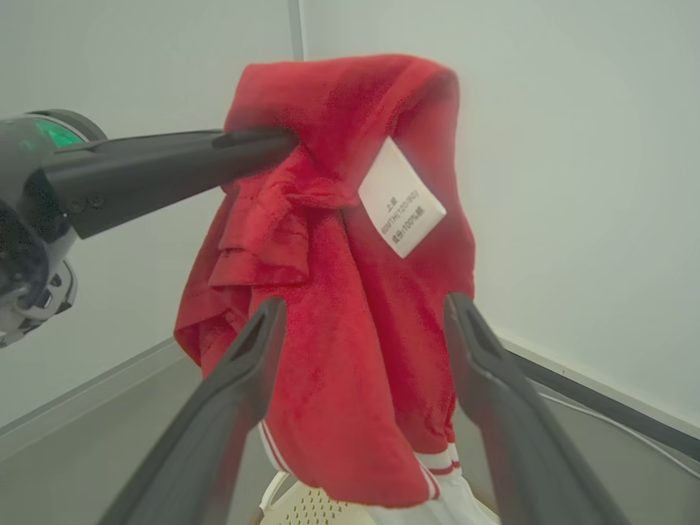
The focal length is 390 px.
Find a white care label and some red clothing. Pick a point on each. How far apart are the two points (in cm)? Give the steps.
White care label: pixel (407, 211), depth ≈ 12.4 cm
Red clothing: pixel (361, 409), depth ≈ 12.2 cm
Gap across the image ≈ 6.4 cm
Depth gap = 12.4 - 12.2 = 0.2 cm
Distance = sqrt(gap across the image^2 + depth gap^2) = sqrt(6.4^2 + 0.2^2) = 6.4 cm
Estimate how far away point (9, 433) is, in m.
0.575
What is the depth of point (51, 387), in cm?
62.5
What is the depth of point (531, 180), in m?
0.651
